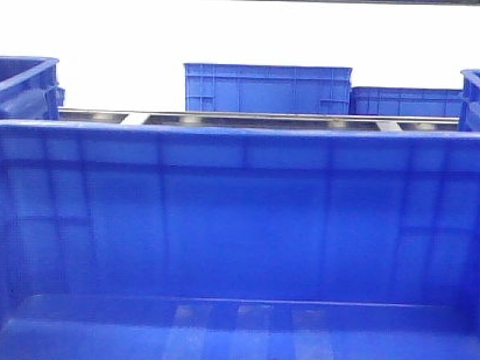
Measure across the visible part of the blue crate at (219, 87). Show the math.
Actual size ≈ 38.0 cm
Opposite edges: (187, 86), (350, 92)
Size in pixels = √((350 − 187)² + (92 − 86)²) = 163 px
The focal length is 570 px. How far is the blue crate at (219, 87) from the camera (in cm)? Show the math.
Depth = focal length × actual size / size in pixels = 570 × 38.0 / 163 = 132.9 cm
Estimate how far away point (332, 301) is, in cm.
52.4
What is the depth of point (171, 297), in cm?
52.8
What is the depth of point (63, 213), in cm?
49.3
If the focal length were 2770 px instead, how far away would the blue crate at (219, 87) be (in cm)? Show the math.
Depth = focal length × actual size / size in pixels = 2770 × 38.0 / 163 = 645.8 cm
